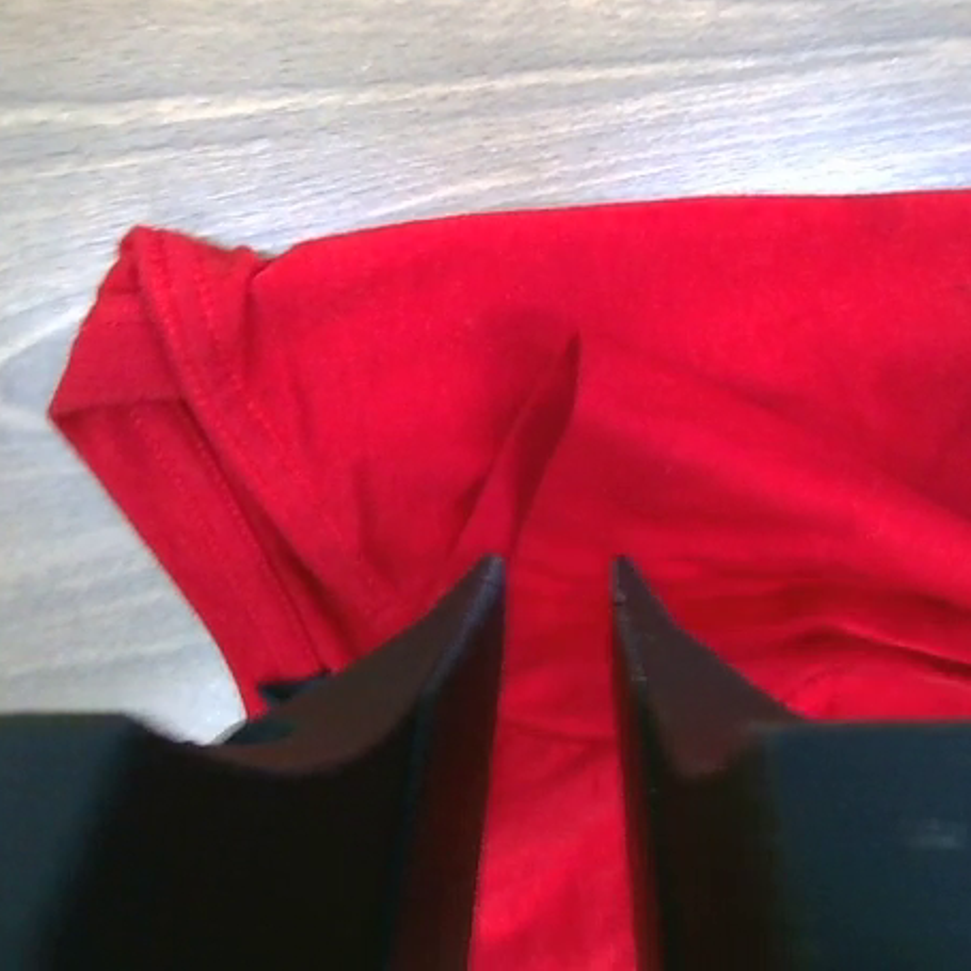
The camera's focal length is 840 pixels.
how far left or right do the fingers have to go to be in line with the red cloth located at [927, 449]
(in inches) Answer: right by 3.7
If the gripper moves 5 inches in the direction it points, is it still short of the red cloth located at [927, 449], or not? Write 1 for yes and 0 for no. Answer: 0
